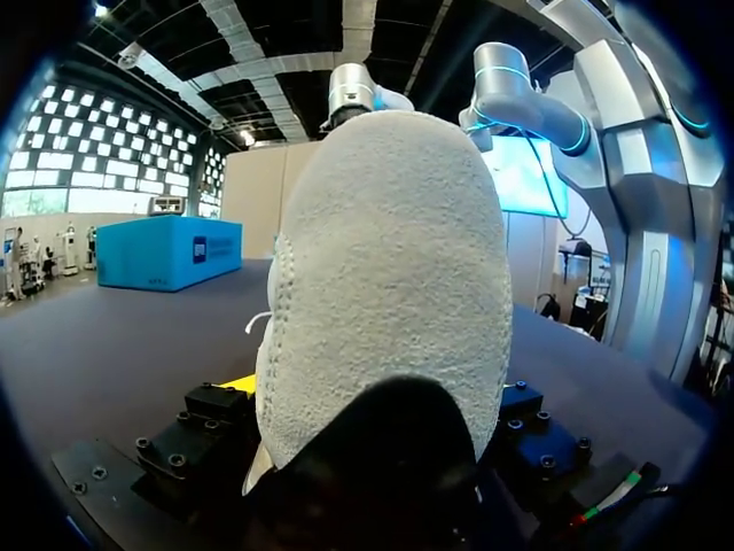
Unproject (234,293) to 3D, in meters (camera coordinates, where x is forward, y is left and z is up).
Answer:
(0.380, 0.228, -0.021)

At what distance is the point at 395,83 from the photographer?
3.760 m

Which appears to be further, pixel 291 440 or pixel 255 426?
pixel 255 426

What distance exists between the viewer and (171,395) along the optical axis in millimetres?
107

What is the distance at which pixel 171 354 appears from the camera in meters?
0.155

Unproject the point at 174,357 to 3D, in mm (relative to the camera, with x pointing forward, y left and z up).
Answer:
(152, 162, -65)

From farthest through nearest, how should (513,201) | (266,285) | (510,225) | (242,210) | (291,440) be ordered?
(242,210) > (510,225) > (513,201) > (266,285) > (291,440)

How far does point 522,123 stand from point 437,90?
453.6cm

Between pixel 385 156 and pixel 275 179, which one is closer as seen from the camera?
pixel 385 156

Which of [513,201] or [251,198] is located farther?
[251,198]

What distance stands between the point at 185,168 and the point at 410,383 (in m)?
7.214

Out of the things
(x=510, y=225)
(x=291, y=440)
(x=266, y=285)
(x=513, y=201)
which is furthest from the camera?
(x=510, y=225)

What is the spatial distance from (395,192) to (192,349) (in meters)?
0.218

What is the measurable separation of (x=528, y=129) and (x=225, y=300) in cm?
66.4

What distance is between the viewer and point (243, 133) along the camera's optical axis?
16.886 ft

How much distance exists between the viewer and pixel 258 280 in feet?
1.665

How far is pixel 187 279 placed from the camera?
38.7 cm

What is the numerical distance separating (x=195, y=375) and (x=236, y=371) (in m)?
0.034

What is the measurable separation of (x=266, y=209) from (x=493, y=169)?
221.3 centimetres

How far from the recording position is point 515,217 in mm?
2141

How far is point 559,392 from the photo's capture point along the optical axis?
0.129 metres

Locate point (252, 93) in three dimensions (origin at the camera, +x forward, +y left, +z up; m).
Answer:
(3.778, 2.516, 4.198)

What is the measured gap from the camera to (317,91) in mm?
3996
